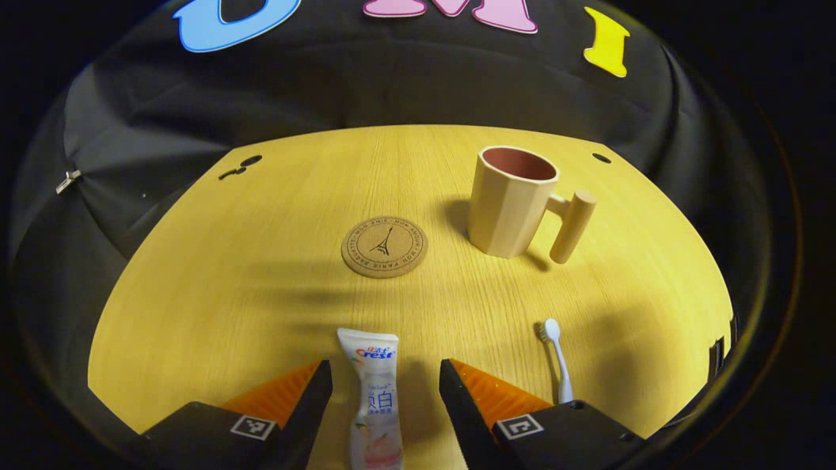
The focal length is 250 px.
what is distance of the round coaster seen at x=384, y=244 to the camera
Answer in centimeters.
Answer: roughly 27.0 centimeters
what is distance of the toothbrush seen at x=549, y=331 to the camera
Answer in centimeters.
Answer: roughly 17.2 centimeters
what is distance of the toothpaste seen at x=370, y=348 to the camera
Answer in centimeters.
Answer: roughly 18.0 centimeters
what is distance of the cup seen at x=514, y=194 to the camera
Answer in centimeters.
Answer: roughly 18.7 centimeters
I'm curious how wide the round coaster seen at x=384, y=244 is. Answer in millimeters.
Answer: roughly 91 millimeters
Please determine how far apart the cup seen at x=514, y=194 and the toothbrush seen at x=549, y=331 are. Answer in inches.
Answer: roughly 5.3 inches
